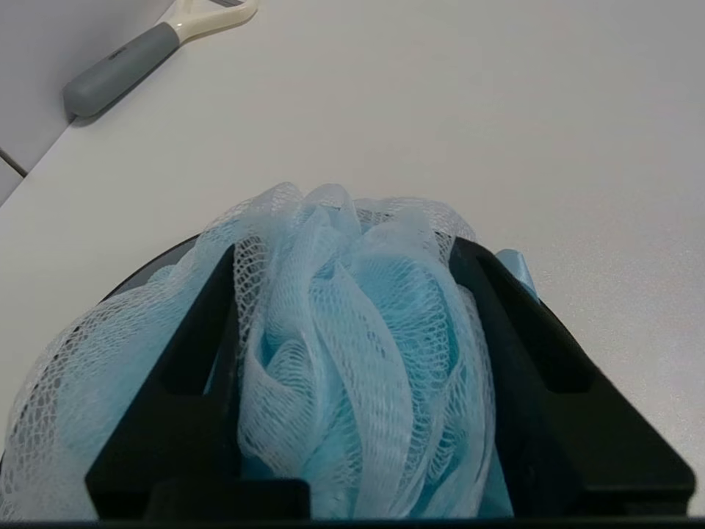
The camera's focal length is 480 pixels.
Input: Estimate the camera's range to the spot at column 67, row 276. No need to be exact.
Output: around 24 centimetres
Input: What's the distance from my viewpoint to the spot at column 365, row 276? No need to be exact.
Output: around 11 centimetres
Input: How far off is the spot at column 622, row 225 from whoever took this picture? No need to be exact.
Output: around 22 centimetres
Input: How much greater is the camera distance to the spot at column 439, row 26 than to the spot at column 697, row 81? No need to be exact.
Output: around 4 centimetres
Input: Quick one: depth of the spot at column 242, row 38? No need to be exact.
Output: around 31 centimetres
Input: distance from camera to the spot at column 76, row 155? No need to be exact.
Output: around 28 centimetres
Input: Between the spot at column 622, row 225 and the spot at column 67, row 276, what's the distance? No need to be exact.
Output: around 27 centimetres
